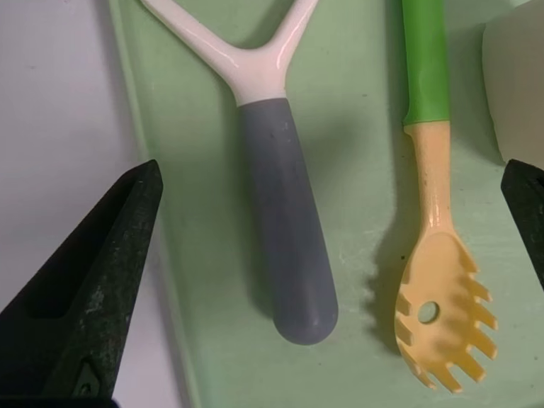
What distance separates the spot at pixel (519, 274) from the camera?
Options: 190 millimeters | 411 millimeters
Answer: 190 millimeters
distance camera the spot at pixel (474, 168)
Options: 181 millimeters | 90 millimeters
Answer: 181 millimeters
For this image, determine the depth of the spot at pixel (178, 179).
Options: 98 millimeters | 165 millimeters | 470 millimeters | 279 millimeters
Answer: 165 millimeters
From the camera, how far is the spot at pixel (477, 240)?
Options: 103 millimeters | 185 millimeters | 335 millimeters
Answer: 185 millimeters
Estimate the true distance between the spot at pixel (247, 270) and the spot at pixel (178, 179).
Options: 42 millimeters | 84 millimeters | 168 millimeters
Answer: 42 millimeters
